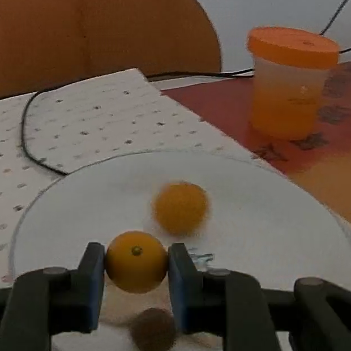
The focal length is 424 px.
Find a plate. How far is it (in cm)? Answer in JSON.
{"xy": [285, 205], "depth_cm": 29.0}
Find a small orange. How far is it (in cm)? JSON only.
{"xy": [135, 261], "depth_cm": 13.8}
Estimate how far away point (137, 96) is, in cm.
51.7
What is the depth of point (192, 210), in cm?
27.3
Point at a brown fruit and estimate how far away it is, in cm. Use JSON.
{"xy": [153, 332], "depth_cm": 20.3}
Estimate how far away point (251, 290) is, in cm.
9.4
